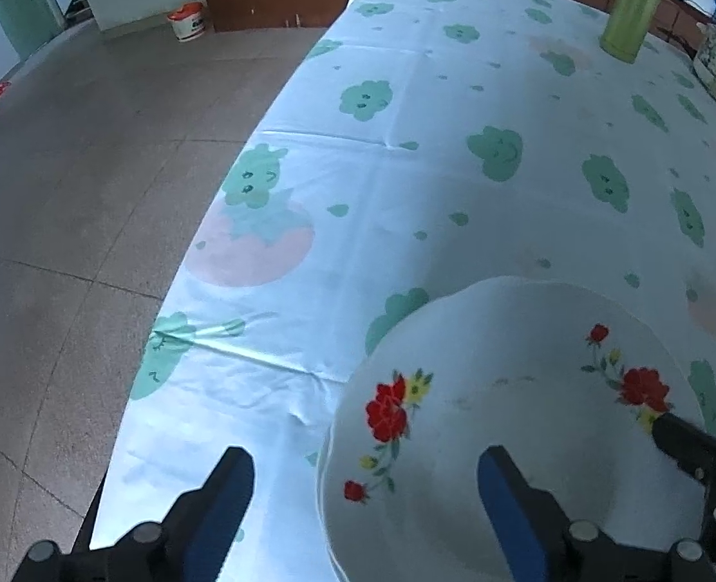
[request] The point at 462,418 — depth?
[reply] Approximately 16.5 centimeters
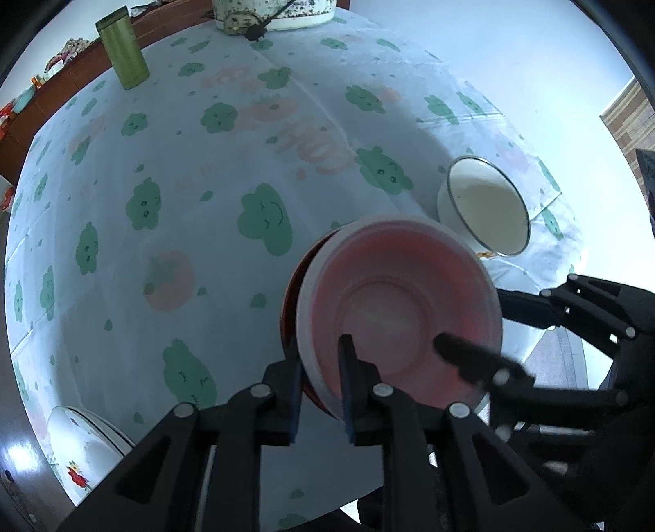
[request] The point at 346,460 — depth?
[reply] Approximately 16.8 centimeters
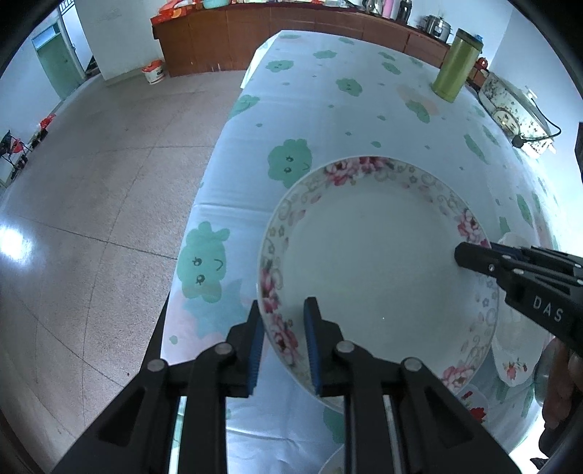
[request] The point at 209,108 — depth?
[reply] Approximately 142.6 centimeters
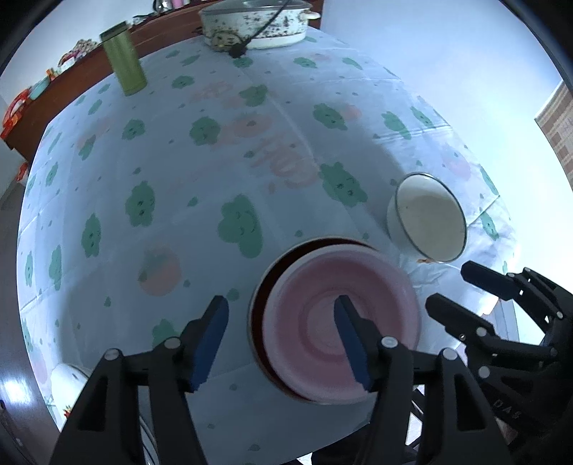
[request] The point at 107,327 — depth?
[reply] Approximately 18.4 centimeters
